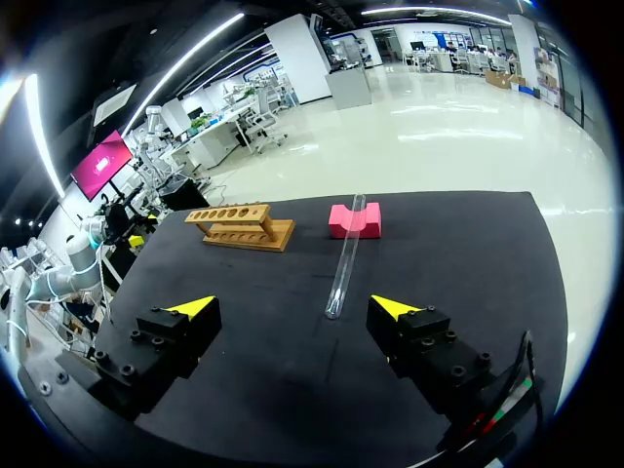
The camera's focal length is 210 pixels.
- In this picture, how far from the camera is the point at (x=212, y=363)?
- 25.0 centimetres
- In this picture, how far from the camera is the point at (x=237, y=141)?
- 392.5 centimetres
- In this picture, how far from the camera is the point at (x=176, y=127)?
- 507.5 centimetres
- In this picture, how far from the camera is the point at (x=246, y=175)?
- 270.6 centimetres
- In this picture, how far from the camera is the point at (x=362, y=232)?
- 31.2 centimetres
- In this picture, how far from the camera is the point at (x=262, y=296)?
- 31.2 centimetres
